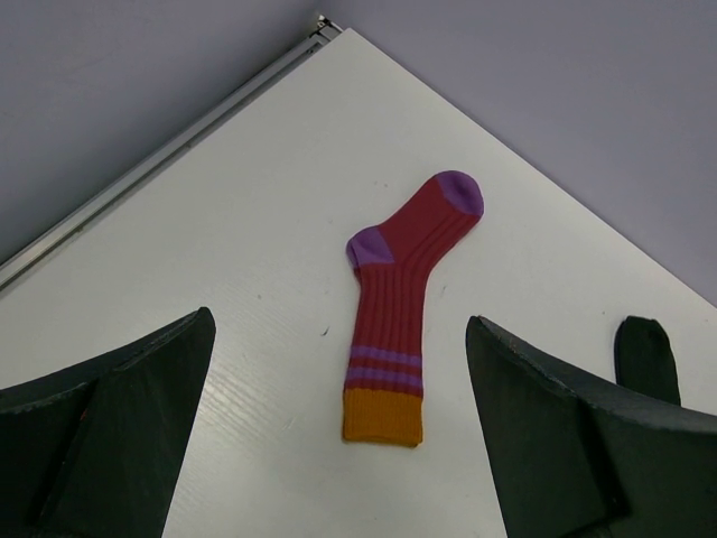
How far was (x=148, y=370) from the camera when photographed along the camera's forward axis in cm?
10.3

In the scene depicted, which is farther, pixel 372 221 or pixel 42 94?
pixel 372 221

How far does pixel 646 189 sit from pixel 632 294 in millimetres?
136

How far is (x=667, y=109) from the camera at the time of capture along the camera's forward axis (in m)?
0.48

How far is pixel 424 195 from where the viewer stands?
0.52 m

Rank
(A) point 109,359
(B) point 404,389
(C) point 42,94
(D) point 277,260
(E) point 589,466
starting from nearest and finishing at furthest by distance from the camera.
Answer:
(E) point 589,466
(A) point 109,359
(C) point 42,94
(B) point 404,389
(D) point 277,260

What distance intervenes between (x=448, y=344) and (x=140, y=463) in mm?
384

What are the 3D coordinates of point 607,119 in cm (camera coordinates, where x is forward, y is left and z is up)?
(52.3, -30.2, 18.4)

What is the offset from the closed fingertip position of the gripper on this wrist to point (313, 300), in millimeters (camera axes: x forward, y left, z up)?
(277, 37, -10)

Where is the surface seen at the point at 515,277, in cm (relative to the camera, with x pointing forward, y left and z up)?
(52.2, -19.0, -0.7)

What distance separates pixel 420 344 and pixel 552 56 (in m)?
0.37

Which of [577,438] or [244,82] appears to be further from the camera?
[244,82]

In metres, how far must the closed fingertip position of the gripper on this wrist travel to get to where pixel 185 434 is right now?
0.06

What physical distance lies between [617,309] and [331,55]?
0.50 metres

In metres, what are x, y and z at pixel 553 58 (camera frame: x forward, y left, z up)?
(0.508, -0.231, 0.249)

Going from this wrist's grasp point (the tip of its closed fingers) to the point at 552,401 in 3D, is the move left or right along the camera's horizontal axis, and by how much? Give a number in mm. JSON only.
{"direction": "right", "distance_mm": 44}

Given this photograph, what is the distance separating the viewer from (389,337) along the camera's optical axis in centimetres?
42.1

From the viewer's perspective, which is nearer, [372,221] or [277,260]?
[277,260]

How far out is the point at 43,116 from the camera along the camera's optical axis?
1.083 ft

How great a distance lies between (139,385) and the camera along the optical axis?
99mm

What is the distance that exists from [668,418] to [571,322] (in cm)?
50.5

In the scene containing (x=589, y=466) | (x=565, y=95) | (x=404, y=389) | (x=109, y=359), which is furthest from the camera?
(x=565, y=95)

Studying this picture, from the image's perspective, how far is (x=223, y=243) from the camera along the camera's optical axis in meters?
0.42

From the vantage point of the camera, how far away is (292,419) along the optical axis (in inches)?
14.73

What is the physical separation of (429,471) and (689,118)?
1.539ft

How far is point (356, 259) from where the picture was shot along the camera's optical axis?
45.1 centimetres

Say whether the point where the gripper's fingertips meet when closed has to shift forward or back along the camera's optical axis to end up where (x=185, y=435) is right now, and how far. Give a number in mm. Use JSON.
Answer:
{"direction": "back", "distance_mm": 23}
